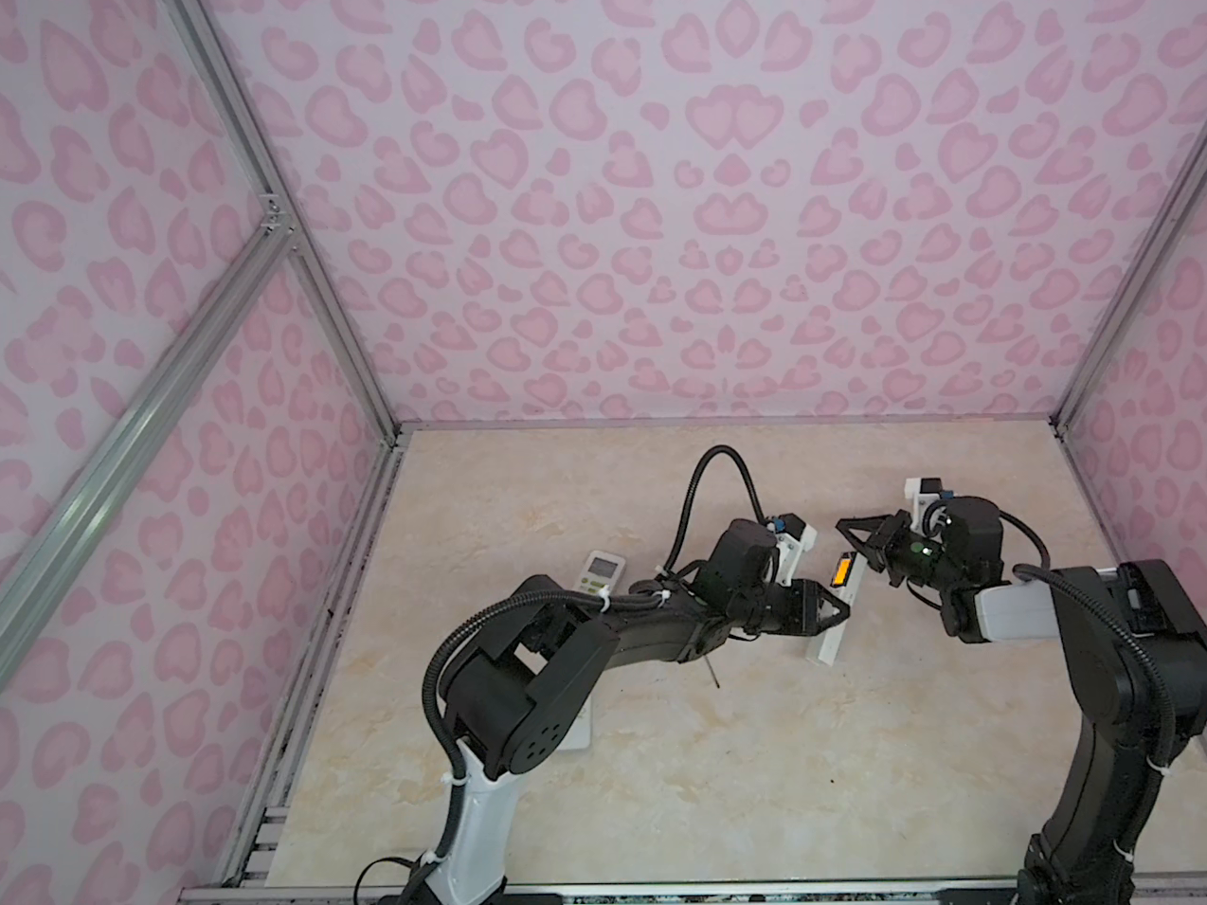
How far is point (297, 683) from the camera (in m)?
0.97
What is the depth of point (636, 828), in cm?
82.0
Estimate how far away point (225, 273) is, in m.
0.85
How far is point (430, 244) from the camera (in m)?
1.00
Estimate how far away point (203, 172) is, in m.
0.81
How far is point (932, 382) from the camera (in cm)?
121.1
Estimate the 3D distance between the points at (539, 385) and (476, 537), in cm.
28.5
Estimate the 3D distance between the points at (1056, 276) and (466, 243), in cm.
86.5
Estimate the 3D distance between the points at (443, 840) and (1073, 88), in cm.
106.6
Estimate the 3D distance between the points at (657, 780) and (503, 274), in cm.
72.9
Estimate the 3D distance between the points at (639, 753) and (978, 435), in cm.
77.7
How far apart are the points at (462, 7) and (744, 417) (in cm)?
71.6
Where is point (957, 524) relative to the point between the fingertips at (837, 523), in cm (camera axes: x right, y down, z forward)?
10.3, -0.8, -16.9
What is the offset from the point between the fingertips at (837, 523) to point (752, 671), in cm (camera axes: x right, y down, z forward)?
-12.1, 19.2, -4.8
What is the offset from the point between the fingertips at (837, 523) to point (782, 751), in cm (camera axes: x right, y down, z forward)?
-9.0, 27.5, -10.8
